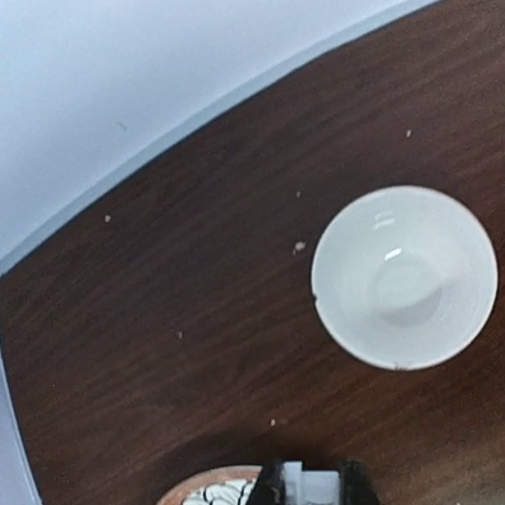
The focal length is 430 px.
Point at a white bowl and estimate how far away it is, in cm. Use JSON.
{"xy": [405, 270], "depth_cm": 31.1}
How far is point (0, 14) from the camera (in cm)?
24.5
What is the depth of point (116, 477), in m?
0.325
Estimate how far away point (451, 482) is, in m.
0.267
